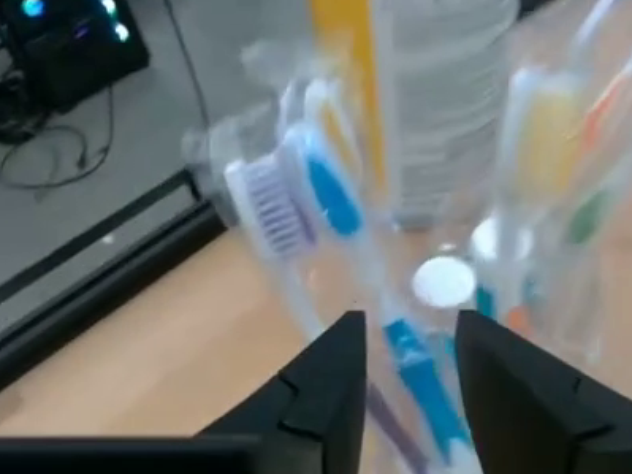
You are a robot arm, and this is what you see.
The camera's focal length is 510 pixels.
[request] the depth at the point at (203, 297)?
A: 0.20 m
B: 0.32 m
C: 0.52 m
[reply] B
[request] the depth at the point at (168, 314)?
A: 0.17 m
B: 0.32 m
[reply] B
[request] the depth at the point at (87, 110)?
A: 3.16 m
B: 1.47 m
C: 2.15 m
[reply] C
